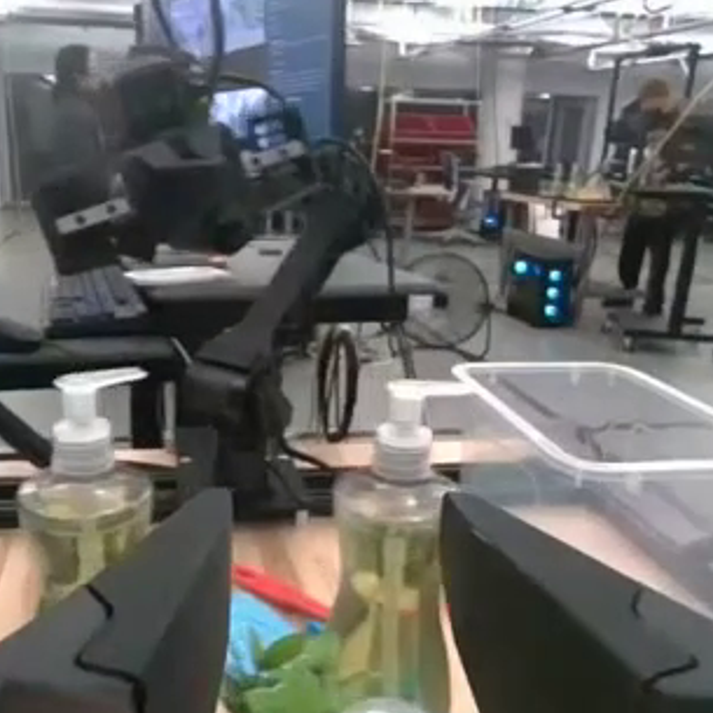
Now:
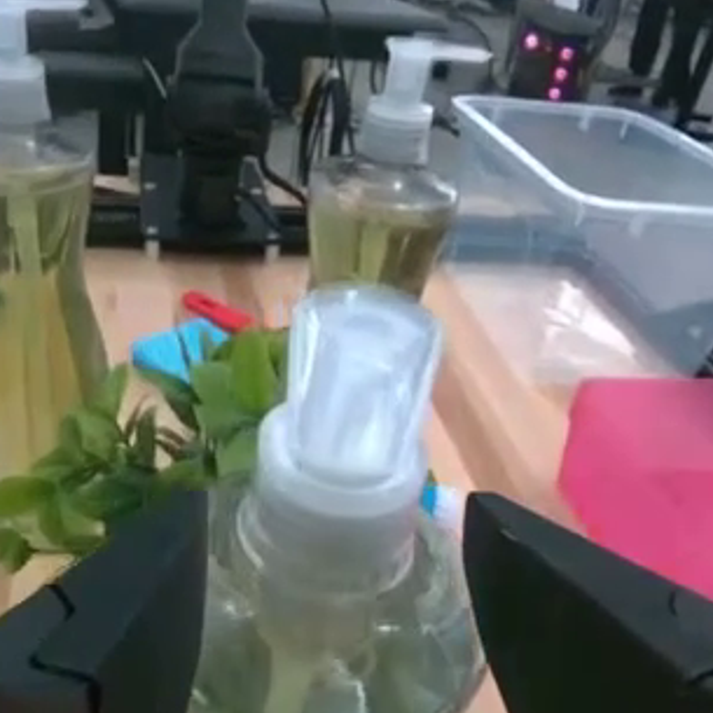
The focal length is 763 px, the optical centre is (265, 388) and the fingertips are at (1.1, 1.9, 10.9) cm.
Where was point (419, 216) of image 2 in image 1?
[431, 523]
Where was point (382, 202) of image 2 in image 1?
[398, 516]
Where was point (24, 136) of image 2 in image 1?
[94, 485]
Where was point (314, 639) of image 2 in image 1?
out of view
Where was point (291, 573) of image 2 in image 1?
out of view
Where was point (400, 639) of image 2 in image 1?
out of view
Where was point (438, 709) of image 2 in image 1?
out of view
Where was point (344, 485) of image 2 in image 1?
out of view
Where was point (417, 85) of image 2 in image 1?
[415, 416]
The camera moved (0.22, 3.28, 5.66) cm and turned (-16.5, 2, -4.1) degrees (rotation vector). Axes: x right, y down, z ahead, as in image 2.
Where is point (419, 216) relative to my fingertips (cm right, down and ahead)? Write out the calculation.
Same point in image 1: (431, 523)
Lens distortion: small
Corrected for the turn = (431, 523) rotated by (16.5, -2, 4.1) degrees = (399, 312)
Shift in y = 312 − 216 = 96 px
Pixels from centre = 312 − 388 = -76 px
Depth = (focal length × move down − pixels from centre × move ahead) ÷ shift = (763 × 3.28 − (-76) × 5.66) ÷ 96 = (2502.64 − (-430.16)) ÷ 96 = 2932.8 ÷ 96 = 30.6 cm
Right of the camera = (x − centre x) × depth ÷ focal length = (419 − 265) × 30.6 ÷ 763 = 6.2 cm
Down from the camera = (y − centre y) × depth ÷ focal length = (216 − 388) × 30.6 ÷ 763 = -6.9 cm
Offset = (right, down, depth) − fingertips = (6.2, -6.9, 30.6) − (1.1, 1.9, 10.9) = (5.1, -8.8, 19.7) cm
Would the fingertips close on that exact spot? no
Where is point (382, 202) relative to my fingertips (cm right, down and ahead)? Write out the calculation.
Same point in image 1: (398, 516)
Lens distortion: small
Corrected for the turn = (398, 516) rotated by (16.5, -2, 4.1) degrees = (368, 303)
Shift in y = 303 − 202 = 101 px
Pixels from centre = 303 − 388 = -85 px
Depth = (focal length × move down − pixels from centre × move ahead) ÷ shift = (763 × 3.28 − (-85) × 5.66) ÷ 101 = (2502.64 − (-481.1)) ÷ 101 = 2983.74 ÷ 101 = 29.5 cm
Right of the camera = (x − centre x) × depth ÷ focal length = (382 − 265) × 29.5 ÷ 763 = 4.5 cm
Down from the camera = (y − centre y) × depth ÷ focal length = (202 − 388) × 29.5 ÷ 763 = -7.2 cm
Offset = (right, down, depth) − fingertips = (4.5, -7.2, 29.5) − (1.1, 1.9, 10.9) = (3.4, -9.1, 18.6) cm
Would the fingertips close on that exact spot? no
